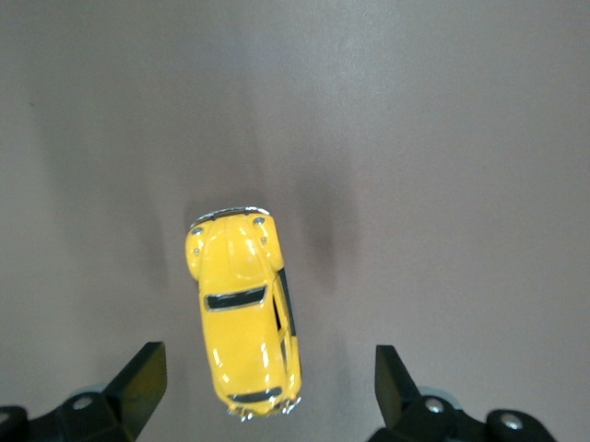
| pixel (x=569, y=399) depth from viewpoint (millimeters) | 205 |
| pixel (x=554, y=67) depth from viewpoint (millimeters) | 191 |
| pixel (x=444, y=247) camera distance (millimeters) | 197 |
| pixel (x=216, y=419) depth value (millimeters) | 203 |
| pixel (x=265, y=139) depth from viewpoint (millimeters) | 191 |
